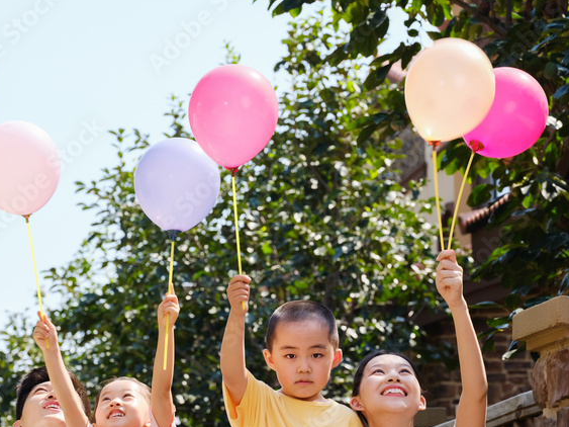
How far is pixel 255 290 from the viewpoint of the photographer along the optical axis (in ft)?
27.2

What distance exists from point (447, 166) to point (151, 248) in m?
3.95

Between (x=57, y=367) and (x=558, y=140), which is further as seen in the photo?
(x=558, y=140)

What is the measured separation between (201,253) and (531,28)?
424 centimetres

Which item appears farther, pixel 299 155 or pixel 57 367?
pixel 299 155

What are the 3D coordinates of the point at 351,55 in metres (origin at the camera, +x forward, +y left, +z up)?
(5.27, -0.34, 0.80)

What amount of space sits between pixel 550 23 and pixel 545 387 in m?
1.83

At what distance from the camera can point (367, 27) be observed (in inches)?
201

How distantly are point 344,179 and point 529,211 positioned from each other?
3.77 meters

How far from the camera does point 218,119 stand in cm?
309

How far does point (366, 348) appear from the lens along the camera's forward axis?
27.7ft

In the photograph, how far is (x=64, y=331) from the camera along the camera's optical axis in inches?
369

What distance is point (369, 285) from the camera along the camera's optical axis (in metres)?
8.49

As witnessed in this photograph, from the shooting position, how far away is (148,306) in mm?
8549

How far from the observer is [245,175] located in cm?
911

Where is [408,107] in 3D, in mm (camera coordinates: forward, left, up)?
(3006, -360, 305)

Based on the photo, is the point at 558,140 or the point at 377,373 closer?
the point at 377,373

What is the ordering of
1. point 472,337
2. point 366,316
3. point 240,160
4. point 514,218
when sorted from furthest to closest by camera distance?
point 366,316
point 514,218
point 240,160
point 472,337

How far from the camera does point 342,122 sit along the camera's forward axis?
29.2 ft

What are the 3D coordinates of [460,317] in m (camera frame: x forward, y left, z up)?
(2.68, -0.46, -0.27)

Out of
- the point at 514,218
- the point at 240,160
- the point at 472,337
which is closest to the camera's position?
the point at 472,337

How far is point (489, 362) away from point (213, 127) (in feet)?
24.6

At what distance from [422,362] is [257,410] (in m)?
6.26
